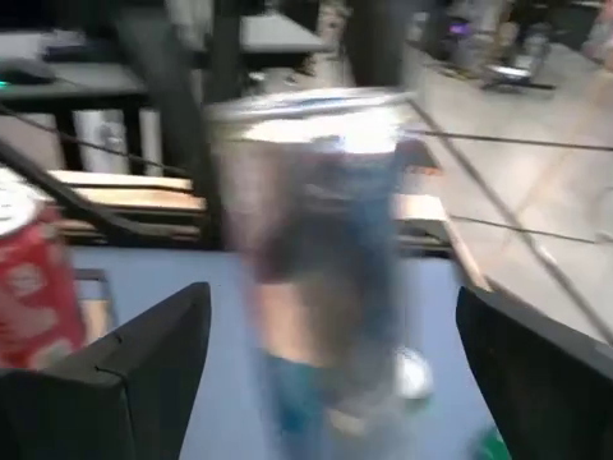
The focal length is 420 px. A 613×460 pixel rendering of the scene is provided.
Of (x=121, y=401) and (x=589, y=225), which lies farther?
(x=589, y=225)

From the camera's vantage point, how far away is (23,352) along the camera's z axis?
24.1 cm

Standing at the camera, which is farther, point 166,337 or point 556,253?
point 556,253

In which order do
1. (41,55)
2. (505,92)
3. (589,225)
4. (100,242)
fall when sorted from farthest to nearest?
(505,92) → (589,225) → (41,55) → (100,242)

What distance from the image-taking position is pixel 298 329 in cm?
13.2

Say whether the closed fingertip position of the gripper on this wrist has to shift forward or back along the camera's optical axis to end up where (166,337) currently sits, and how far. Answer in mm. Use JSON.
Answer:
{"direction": "back", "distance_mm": 33}

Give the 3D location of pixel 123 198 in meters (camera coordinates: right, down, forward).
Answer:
(-0.280, -0.048, 0.630)

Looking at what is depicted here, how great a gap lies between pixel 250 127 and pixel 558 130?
167.26 inches

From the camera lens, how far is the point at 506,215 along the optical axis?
2.464 metres

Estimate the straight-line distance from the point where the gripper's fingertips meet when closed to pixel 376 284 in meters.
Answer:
0.019

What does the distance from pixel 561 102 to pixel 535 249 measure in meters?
2.865

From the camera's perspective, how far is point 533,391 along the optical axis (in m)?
0.080

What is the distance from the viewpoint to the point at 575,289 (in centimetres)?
203.3

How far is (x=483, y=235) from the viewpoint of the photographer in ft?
7.464

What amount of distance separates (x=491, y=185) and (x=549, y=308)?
1046mm

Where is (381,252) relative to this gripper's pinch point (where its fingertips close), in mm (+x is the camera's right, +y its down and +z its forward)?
(11, -13, 13)

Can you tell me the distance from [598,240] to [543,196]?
45.7 cm

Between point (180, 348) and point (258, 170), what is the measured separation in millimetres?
52

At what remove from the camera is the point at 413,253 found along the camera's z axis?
0.663 metres

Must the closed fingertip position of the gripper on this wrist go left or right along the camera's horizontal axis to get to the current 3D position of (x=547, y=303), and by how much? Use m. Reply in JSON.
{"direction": "right", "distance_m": 1.117}

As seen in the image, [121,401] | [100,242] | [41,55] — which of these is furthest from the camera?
[41,55]

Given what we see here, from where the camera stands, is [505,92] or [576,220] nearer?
[576,220]

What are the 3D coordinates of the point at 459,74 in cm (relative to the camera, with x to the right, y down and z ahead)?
(161.8, -164.5, 437.3)

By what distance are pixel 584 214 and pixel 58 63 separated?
114.37 inches

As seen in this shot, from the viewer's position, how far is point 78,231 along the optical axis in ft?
1.860

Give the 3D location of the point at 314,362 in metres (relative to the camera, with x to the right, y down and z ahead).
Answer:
(0.003, 0.043, 0.135)

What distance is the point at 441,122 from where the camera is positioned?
335.2cm
